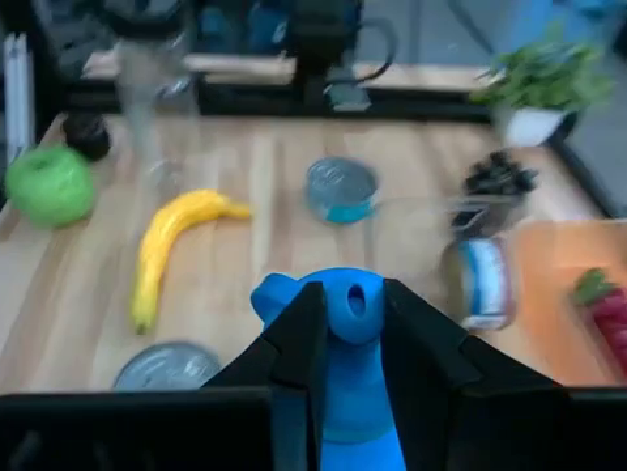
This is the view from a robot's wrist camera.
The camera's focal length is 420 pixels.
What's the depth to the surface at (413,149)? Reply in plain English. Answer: The surface at (413,149) sits 60.9 cm from the camera.
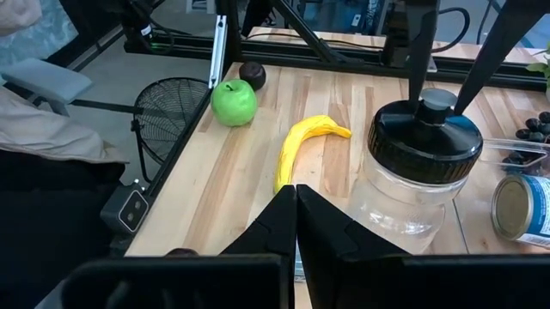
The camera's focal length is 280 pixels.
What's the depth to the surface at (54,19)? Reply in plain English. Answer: The surface at (54,19) sits 205.4 cm from the camera.
